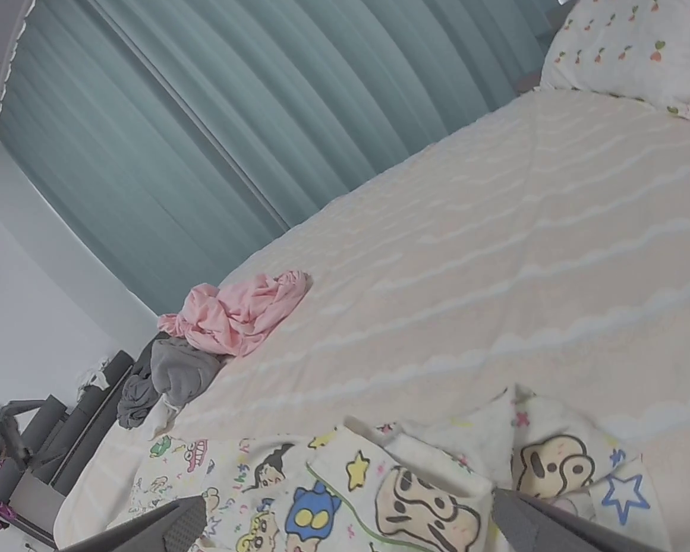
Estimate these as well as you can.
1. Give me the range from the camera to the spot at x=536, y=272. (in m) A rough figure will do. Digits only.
0.25
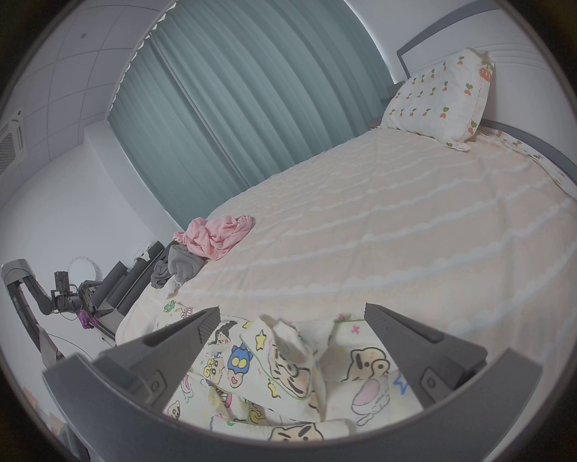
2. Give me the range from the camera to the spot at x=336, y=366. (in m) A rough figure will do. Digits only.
0.11
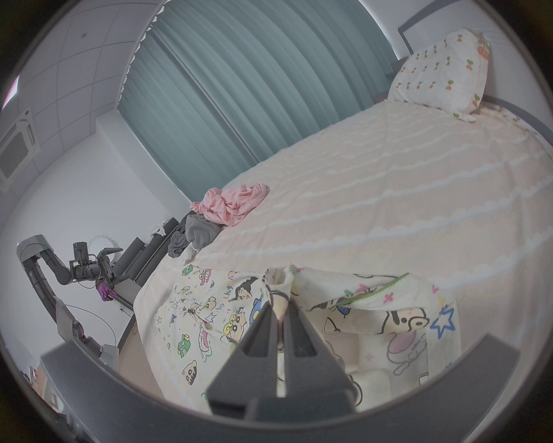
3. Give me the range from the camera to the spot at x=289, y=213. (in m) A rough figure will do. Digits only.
0.35
